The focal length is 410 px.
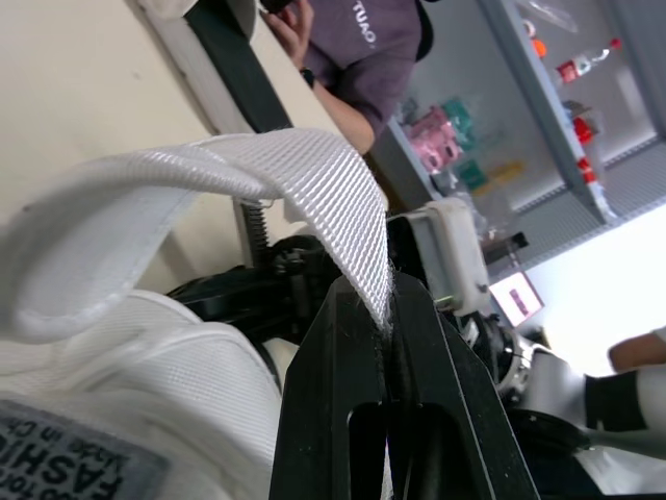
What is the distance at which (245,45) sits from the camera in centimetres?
34.7

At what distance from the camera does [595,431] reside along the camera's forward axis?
29.8 centimetres

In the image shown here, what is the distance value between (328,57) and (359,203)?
89.3cm

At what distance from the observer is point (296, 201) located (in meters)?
0.065

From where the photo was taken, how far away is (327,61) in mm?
877

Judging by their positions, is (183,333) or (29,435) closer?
(29,435)

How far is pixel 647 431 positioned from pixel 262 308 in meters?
0.291

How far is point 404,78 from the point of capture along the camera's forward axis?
0.949m

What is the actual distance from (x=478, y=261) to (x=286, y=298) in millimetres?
81

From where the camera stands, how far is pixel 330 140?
3.06 inches

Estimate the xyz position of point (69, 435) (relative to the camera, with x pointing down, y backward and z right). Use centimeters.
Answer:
(3.3, -7.2, -4.7)

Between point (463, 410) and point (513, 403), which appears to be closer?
point (463, 410)

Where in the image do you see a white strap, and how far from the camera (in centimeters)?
(280,168), 6.5 centimeters

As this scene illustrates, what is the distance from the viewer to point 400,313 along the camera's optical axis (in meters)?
0.070

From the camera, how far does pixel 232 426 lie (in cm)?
10.7

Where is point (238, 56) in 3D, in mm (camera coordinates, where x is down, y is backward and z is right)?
(-155, -325, -76)

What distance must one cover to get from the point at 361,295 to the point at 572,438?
1.004ft
